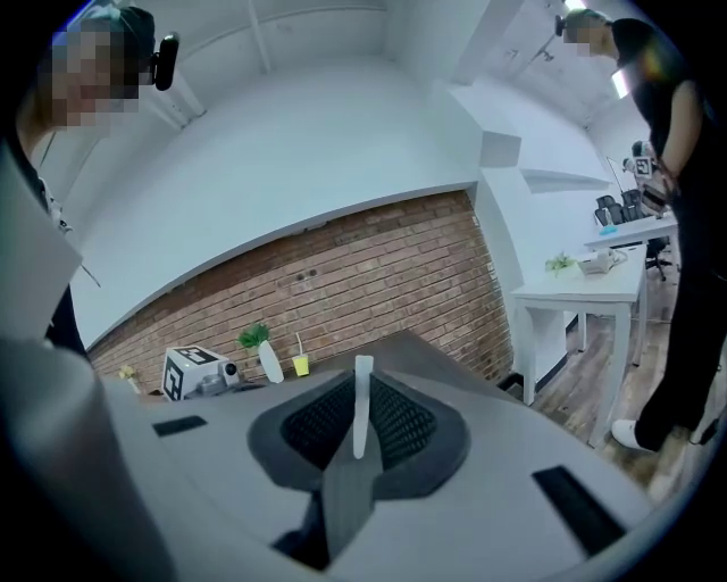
> What's the camera depth reading for the spot at 231,251? No need to be exact. Answer in a sentence.
The spot at 231,251 has a depth from the camera of 729 mm.
> In this picture, how far from the camera is the spot at 499,224? No need to be exact. Answer in a sentence.
The distance between the lens and the spot at 499,224 is 805 mm.
> What's the camera depth reading for the spot at 295,255? No need to be exact. Answer in a sentence.
The camera sees the spot at 295,255 at a depth of 867 mm.
> Where along the depth axis is the spot at 476,185, counting from the camera? No need to be exact. Tell me briefly.
The scene depth at the spot at 476,185 is 844 mm.
> Do you think the spot at 474,382 or the spot at 492,381 is closer to the camera? Answer in a sentence.
Looking at the spot at 474,382 and the spot at 492,381, what sits nearer the lens is the spot at 474,382.
> How far is the spot at 317,352 from where the picture was taken? No need to be exact. Answer in a sentence.
From where the picture was taken, the spot at 317,352 is about 858 mm away.
> distance the spot at 474,382 and the spot at 231,251
No need to be exact. Answer in a sentence.
The real-world distance between the spot at 474,382 and the spot at 231,251 is approximately 1080 mm.
